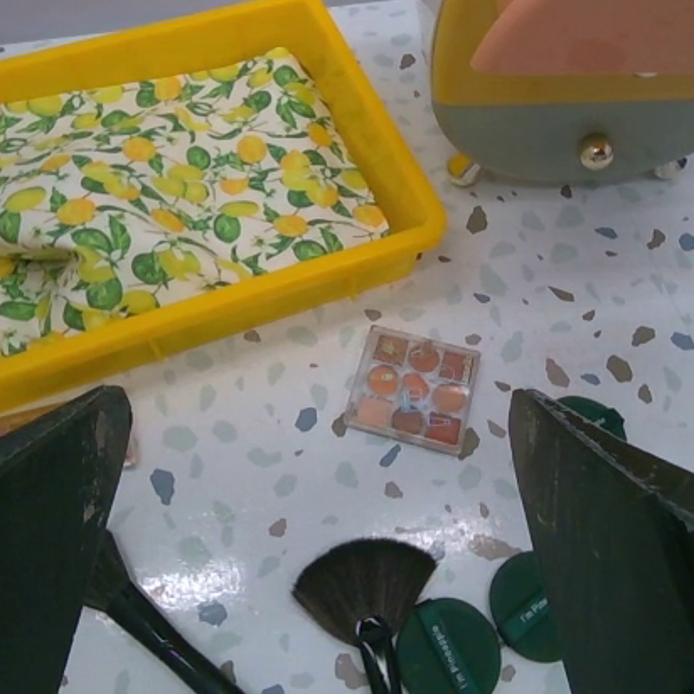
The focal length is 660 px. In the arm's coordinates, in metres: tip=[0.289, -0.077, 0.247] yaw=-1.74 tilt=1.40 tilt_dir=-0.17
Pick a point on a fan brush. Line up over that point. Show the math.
Fan brush: at (366, 585)
Spot straight below the gripper: (335, 572)
Error right in the image ≈ 0.015 m
Error up in the image ≈ -0.007 m
Image right, in the arm's axes = (cos(yaw), sin(yaw)) = (cos(-1.74), sin(-1.74)) = (-0.168, -0.986)
Image up, in the arm's axes = (-sin(yaw), cos(yaw)) = (0.986, -0.168)
Move = error right × image right + error up × image up = 0.015 × (-0.168, -0.986) + (-0.007) × (0.986, -0.168) = (-0.009, -0.014) m
Goal = tip + move = (0.289, -0.077) + (-0.009, -0.014) = (0.280, -0.091) m
Distance to move = √((-0.009)² + (-0.014)²) = 0.017 m
Lined up to begin with (within 0.02 m)? 0.017 < 0.02, so yes
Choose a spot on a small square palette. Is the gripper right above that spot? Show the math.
Small square palette: at (415, 388)
Spot straight below the gripper: (335, 572)
Error right in the image ≈ 0.046 m
Error up in the image ≈ 0.102 m
Image right, in the arm's axes = (cos(yaw), sin(yaw)) = (cos(-1.74), sin(-1.74)) = (-0.168, -0.986)
Image up, in the arm's axes = (-sin(yaw), cos(yaw)) = (0.986, -0.168)
Move = error right × image right + error up × image up = 0.046 × (-0.168, -0.986) + 0.102 × (0.986, -0.168) = (0.093, -0.062) m
Goal = tip + move = (0.289, -0.077) + (0.093, -0.062) = (0.382, -0.139) m
Distance to move = √(0.093² + (-0.062)²) = 0.112 m
Lined up (within 0.02 m)? 0.112 ≥ 0.02, so no
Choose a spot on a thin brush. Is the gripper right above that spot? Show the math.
Thin brush: at (150, 635)
Spot straight below the gripper: (335, 572)
Error right in the image ≈ -0.091 m
Error up in the image ≈ -0.030 m
Image right, in the arm's axes = (cos(yaw), sin(yaw)) = (cos(-1.74), sin(-1.74)) = (-0.168, -0.986)
Image up, in the arm's axes = (-sin(yaw), cos(yaw)) = (0.986, -0.168)
Move = error right × image right + error up × image up = -0.091 × (-0.168, -0.986) + (-0.030) × (0.986, -0.168) = (-0.014, 0.095) m
Goal = tip + move = (0.289, -0.077) + (-0.014, 0.095) = (0.275, 0.018) m
Distance to move = √((-0.014)² + 0.095²) = 0.096 m
Lined up (within 0.02 m)? 0.096 ≥ 0.02, so no
